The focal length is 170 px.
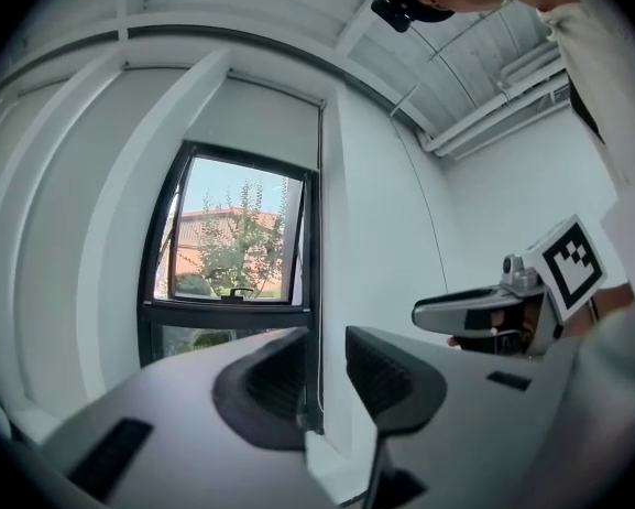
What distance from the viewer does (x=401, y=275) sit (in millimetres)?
702

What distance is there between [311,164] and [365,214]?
1.470 feet

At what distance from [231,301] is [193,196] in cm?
58.9

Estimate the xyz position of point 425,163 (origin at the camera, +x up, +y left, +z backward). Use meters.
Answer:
(0.833, -0.987, -1.228)

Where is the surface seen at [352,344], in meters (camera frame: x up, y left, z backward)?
(-0.060, -0.023, -0.102)

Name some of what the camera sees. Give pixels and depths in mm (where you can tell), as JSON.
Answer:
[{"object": "thin cord", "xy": [319, 220]}, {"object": "window", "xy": [236, 256]}, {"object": "pale roller blind", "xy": [266, 118], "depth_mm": 783}]

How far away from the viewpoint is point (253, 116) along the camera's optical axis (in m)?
0.747

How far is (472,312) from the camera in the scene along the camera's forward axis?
0.106 m

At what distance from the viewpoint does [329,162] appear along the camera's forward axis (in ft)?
2.697

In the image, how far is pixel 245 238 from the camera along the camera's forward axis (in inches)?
34.06

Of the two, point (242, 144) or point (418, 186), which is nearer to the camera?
point (242, 144)

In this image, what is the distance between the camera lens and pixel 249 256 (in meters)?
0.875

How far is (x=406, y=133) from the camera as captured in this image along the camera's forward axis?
1.223 m

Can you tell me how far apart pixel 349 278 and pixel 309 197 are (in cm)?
51.4

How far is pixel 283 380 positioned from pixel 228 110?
45.66 inches

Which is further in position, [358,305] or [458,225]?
[458,225]

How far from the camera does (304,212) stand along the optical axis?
858 millimetres

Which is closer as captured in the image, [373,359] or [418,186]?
[373,359]
